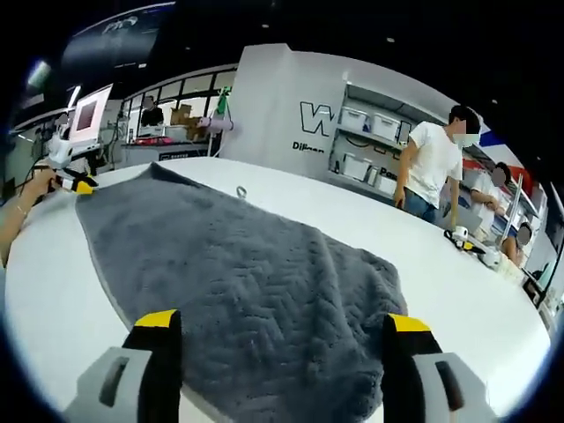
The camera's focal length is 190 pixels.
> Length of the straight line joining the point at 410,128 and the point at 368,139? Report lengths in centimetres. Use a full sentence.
Going straight from the point at 410,128 to the point at 368,139 covers 68.1 cm.
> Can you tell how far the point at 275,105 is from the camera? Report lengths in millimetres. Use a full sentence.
Looking through the camera, the point at 275,105 is about 2260 mm away.
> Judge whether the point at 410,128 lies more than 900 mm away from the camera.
yes
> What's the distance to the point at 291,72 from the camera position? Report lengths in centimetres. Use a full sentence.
Relative to the camera, the point at 291,72 sits at a depth of 200.2 cm.
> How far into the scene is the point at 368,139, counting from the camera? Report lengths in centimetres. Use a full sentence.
From the lens, the point at 368,139 is about 210.9 cm away.
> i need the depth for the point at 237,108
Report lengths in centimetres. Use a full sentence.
The range from the camera to the point at 237,108 is 235.6 cm.
